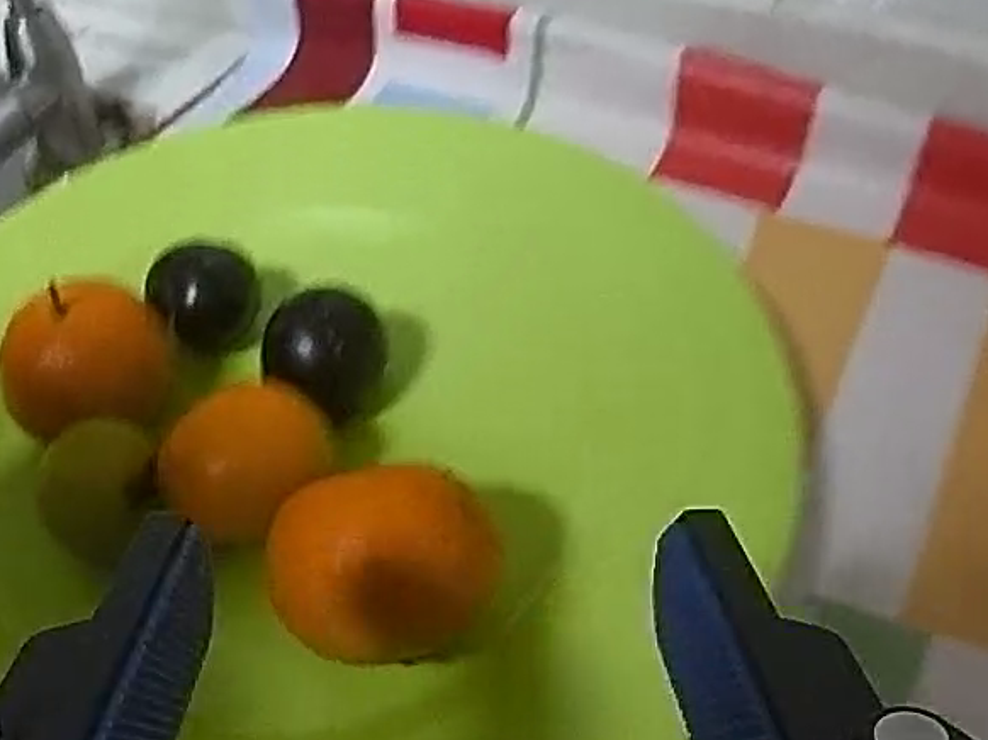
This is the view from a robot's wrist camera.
The width across the medium orange seen at (384, 567) works out to four centimetres.
Of the round lime-green plate seen at (583, 353) and the medium orange seen at (384, 567), the more remote from the camera is the round lime-green plate.
